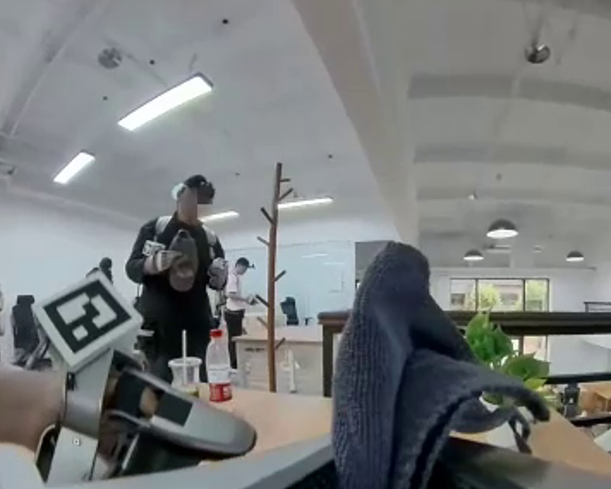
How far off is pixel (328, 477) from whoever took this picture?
Measured from the camera, pixel (328, 477) is 2.5in away.
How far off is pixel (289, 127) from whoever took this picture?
Measured from the camera, pixel (289, 127) is 147.8in away.
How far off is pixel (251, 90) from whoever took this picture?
Measured from the camera, pixel (251, 90) is 123.0in away.
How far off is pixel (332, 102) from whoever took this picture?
Measured from the camera, pixel (332, 102) is 127.3in away.
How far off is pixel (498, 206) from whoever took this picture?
Measured from the camera, pixel (498, 206) is 176.5in away.
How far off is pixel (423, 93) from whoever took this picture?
Measured from the camera, pixel (423, 93) is 109.5in away.
